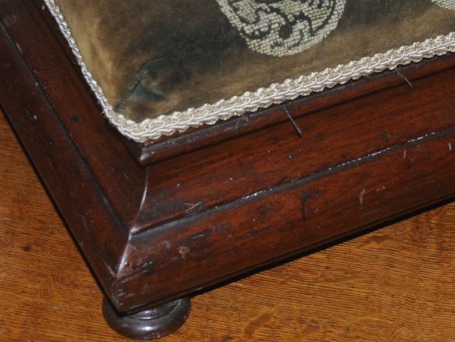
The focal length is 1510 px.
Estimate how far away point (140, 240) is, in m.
0.740
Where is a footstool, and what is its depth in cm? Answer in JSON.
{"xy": [314, 5], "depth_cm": 75.0}
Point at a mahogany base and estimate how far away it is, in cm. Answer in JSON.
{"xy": [314, 138], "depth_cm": 78.8}
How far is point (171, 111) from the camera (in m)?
0.729
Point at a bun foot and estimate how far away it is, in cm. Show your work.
Pixel: (148, 320)
Endpoints: (106, 323), (187, 315)
Span in pixels = sqrt((187 - 106)^2 + (323 - 315)^2) = 81 px
Actual span: about 4.2 cm
Distance from the camera = focal length * actual span / span in pixels = 1510 * 4.2 / 81 = 78.3 cm
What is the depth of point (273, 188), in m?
0.770
